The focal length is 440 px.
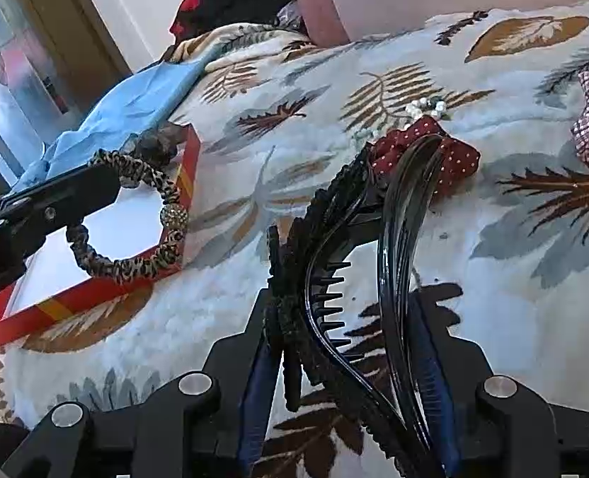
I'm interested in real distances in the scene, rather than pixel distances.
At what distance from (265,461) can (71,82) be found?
140.1 cm

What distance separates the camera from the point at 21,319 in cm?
36.9

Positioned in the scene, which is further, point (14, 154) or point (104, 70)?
point (104, 70)

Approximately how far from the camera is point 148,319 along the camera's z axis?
321 mm

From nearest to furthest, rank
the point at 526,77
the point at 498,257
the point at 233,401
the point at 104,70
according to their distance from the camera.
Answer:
the point at 233,401, the point at 498,257, the point at 526,77, the point at 104,70

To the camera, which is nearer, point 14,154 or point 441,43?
point 441,43

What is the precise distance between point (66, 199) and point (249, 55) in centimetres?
66.9

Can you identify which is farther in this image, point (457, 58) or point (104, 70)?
point (104, 70)

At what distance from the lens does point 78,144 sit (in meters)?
0.752

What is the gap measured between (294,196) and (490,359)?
0.225 metres

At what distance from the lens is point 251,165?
434 mm

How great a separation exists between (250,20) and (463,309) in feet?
2.608

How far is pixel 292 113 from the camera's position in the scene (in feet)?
1.618

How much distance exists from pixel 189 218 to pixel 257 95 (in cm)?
26.8

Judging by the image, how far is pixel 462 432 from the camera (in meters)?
0.068

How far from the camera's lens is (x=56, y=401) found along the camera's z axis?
29.7cm

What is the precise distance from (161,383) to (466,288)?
0.197 meters

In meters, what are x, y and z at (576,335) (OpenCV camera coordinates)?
(0.129, 0.049, 0.168)

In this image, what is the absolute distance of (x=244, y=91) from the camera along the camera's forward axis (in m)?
0.647

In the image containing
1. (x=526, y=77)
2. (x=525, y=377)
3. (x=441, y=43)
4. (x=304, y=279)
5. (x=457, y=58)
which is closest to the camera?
(x=304, y=279)

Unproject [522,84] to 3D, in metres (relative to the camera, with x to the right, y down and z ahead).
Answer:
(0.202, -0.135, 0.331)

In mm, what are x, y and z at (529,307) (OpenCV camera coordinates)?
(115, 37, 192)

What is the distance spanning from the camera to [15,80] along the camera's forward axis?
1.075 m
